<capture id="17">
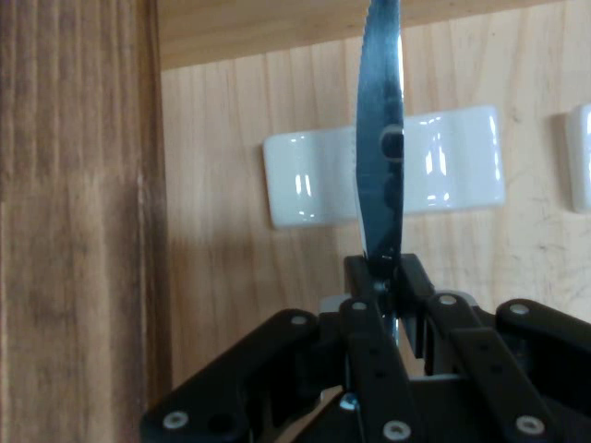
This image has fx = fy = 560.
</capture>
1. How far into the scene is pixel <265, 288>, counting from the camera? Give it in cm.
26.6 centimetres
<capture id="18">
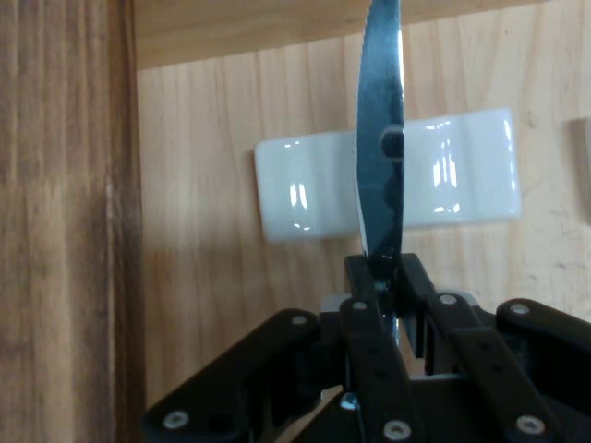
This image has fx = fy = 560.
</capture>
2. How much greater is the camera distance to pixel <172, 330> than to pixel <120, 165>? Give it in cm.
9.6 centimetres
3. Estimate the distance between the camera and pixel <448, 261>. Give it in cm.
23.0 centimetres
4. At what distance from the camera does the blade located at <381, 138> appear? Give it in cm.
17.8 centimetres
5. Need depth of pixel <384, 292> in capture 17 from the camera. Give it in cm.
18.8 centimetres
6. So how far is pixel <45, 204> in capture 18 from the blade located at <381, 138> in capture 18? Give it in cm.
10.0 centimetres
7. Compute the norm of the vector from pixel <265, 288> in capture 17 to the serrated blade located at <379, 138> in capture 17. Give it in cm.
11.4 centimetres
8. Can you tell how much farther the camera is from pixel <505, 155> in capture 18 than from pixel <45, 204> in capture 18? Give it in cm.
6.7 centimetres
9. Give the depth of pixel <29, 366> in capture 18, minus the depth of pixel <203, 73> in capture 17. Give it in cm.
-14.3 centimetres
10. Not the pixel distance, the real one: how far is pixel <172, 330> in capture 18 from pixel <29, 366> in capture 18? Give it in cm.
10.6 centimetres
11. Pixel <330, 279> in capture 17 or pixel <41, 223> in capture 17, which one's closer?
pixel <41, 223> in capture 17
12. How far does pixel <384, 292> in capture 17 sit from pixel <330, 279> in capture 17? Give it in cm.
7.3 centimetres
